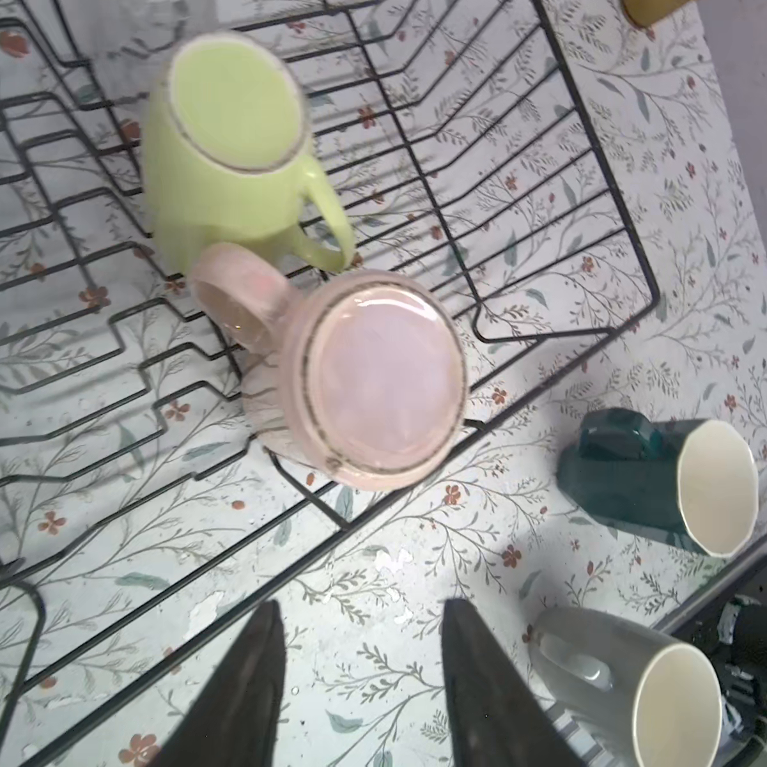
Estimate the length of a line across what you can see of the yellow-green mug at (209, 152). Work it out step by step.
True size: about 7.3 cm
Opposite edges: (142, 154), (312, 151)
Size in the image = sqrt((312 - 142)^2 + (154 - 151)^2) = 170 px
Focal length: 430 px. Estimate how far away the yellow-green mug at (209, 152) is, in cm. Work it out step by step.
Depth = focal length * true size / size in the image = 430 * 7.3 / 170 = 18.5 cm
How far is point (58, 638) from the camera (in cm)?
24.0
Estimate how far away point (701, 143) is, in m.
0.503
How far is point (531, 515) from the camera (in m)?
0.364
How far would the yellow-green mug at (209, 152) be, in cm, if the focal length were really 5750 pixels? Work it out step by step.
Depth = focal length * true size / size in the image = 5750 * 7.3 / 170 = 246.9 cm
